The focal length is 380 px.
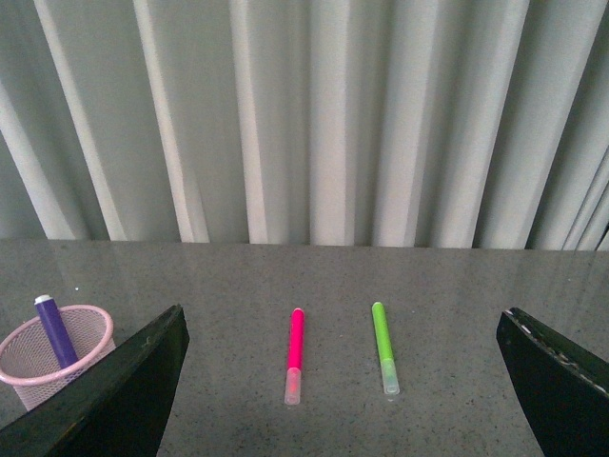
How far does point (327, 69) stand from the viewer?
51.9 centimetres

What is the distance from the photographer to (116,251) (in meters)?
0.638

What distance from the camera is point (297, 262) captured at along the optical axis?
609 mm

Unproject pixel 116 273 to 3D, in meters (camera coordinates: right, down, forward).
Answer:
(-0.292, 0.063, 0.585)

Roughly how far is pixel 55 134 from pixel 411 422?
25.89 inches

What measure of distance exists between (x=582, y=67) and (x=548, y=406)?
22.38 inches

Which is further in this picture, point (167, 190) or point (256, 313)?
point (167, 190)

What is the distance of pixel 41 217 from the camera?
2.134 feet

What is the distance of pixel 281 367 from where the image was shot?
0.419m

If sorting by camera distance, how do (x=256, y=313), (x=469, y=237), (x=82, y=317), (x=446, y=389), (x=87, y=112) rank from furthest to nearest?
(x=469, y=237)
(x=87, y=112)
(x=256, y=313)
(x=446, y=389)
(x=82, y=317)

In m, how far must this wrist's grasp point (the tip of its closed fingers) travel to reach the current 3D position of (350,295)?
0.441

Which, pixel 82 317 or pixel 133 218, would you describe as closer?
pixel 82 317

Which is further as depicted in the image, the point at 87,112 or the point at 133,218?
the point at 133,218

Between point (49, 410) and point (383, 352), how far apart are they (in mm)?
394

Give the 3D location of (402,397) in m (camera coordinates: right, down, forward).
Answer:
(0.098, 0.167, 0.383)

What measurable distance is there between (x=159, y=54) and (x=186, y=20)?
0.198 ft

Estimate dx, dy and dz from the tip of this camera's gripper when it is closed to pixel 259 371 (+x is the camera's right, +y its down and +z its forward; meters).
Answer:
(-0.058, 0.130, 0.315)

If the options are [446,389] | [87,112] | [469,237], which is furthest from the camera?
[469,237]

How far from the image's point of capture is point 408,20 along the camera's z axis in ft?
1.597

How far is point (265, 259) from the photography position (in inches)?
24.34

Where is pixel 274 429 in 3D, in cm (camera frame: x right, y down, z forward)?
(-2.9, 18.5, 35.4)

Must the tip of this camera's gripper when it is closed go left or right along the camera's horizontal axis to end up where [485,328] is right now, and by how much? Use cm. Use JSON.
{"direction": "right", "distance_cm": 21.8}

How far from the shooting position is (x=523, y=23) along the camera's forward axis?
46.9 centimetres

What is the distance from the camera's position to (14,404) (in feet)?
1.242

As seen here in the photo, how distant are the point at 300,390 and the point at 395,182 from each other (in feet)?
1.161

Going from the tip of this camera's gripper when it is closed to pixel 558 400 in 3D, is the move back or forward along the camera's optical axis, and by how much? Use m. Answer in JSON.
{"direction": "back", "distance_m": 0.023}

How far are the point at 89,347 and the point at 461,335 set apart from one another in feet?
1.358
